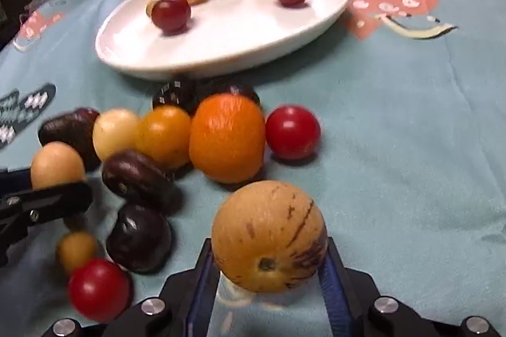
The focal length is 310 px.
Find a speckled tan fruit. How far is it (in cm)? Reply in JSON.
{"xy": [268, 236], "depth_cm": 9.5}
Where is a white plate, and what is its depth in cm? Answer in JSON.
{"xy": [239, 31], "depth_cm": 26.5}
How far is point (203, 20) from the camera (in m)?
0.29
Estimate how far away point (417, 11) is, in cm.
26.2
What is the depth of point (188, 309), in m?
0.08
